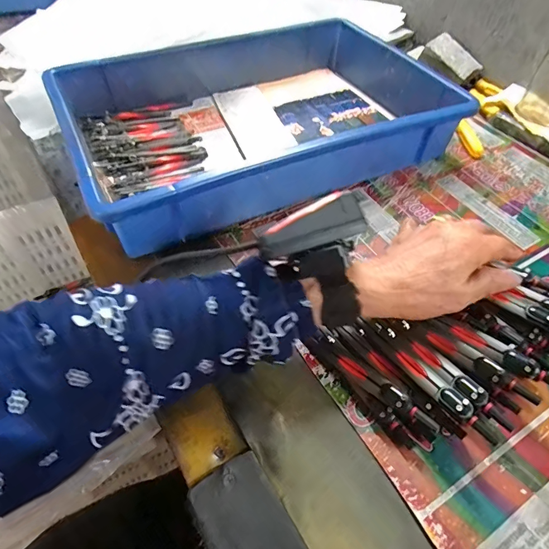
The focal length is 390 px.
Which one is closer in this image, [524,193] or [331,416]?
[331,416]

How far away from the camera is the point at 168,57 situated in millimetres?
496

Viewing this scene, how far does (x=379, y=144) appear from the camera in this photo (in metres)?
0.409

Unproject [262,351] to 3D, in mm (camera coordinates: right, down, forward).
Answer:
(-8, 49, 247)

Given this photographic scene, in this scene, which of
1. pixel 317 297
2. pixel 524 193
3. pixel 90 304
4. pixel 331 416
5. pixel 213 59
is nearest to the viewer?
pixel 90 304

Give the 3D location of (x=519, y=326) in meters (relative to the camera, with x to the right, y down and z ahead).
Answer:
(0.192, 0.041, 0.303)

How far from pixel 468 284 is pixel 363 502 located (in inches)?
6.40

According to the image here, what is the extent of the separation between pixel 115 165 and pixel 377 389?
0.367 metres

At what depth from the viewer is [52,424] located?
0.716ft

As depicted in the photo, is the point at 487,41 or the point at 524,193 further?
the point at 487,41

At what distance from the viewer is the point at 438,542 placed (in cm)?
23.7

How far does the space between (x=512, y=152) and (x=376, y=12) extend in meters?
0.335

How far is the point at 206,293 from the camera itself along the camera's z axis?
9.74 inches

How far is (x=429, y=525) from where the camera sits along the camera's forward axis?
242 millimetres

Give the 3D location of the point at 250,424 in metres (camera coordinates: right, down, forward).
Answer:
(-0.017, 0.107, 0.276)

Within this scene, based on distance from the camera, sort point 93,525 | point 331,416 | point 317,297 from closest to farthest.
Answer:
point 317,297, point 331,416, point 93,525

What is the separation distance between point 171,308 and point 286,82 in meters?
0.483

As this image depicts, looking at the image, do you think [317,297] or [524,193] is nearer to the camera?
[317,297]

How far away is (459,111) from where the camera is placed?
1.390ft

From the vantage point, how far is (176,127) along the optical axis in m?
0.485

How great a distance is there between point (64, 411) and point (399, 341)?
0.230 m

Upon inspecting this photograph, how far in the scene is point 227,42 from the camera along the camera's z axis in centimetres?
51.3

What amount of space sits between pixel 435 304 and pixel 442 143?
288 millimetres
